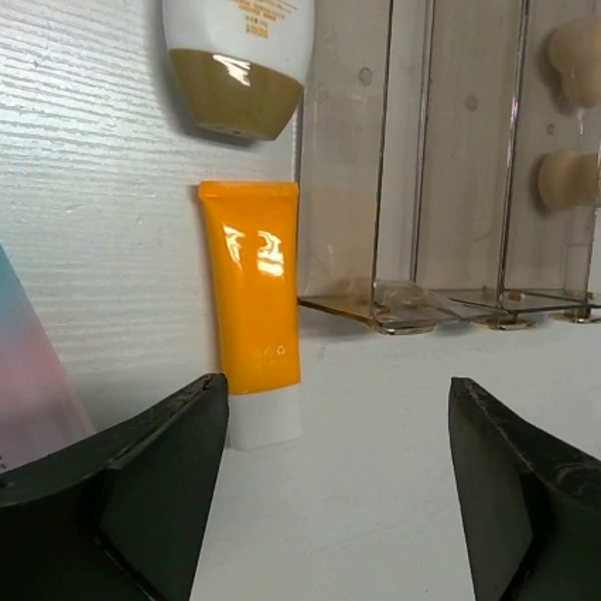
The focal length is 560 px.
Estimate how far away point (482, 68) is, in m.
0.320
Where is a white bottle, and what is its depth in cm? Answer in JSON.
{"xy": [239, 37], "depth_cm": 20.4}
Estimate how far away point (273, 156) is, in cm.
24.7
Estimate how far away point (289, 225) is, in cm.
24.4
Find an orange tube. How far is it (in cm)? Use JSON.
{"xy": [251, 215], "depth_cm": 23.3}
